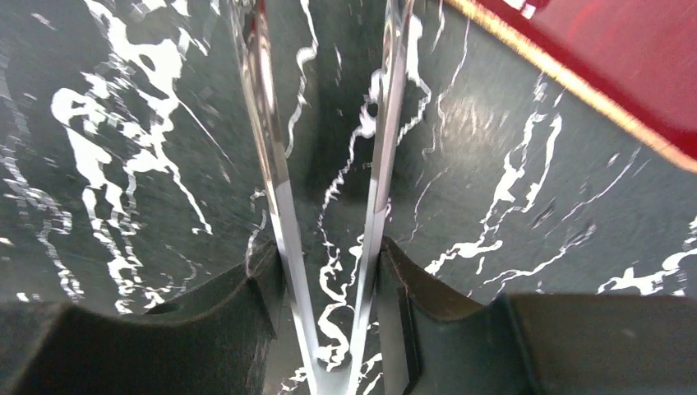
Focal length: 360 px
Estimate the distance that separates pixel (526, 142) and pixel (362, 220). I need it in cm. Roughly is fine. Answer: 8 cm
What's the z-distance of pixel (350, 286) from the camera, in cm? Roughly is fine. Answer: 20 cm
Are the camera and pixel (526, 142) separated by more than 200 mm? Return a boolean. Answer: false
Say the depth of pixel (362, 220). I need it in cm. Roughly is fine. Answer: 18 cm
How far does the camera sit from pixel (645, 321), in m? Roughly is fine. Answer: 0.03 m
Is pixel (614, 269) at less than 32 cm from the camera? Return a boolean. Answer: true
